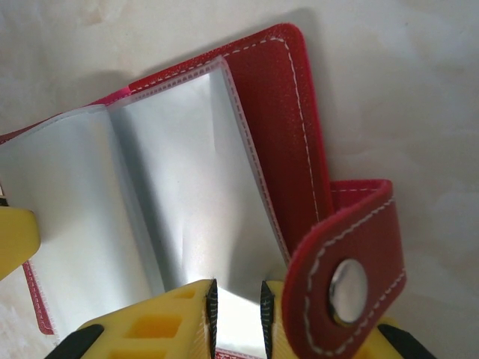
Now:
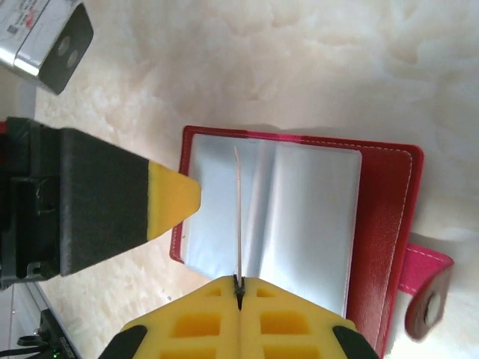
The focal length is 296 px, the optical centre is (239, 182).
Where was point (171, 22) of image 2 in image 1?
out of view
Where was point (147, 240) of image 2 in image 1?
moved
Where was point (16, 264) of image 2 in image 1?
out of view
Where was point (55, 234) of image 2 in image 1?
out of view
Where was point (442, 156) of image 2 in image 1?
[422, 66]
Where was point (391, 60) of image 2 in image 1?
out of view
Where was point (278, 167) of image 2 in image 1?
[148, 132]
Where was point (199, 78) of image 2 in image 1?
[4, 0]
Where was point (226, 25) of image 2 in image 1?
out of view
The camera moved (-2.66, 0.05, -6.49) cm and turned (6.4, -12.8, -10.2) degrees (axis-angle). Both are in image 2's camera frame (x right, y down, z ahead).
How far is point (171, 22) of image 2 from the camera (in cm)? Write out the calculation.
Match in image 1: out of view, so can't triangulate
Depth: about 24.3 cm
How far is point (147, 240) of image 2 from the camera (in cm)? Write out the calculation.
Match in image 1: it moved, so can't triangulate
Depth: about 12.6 cm
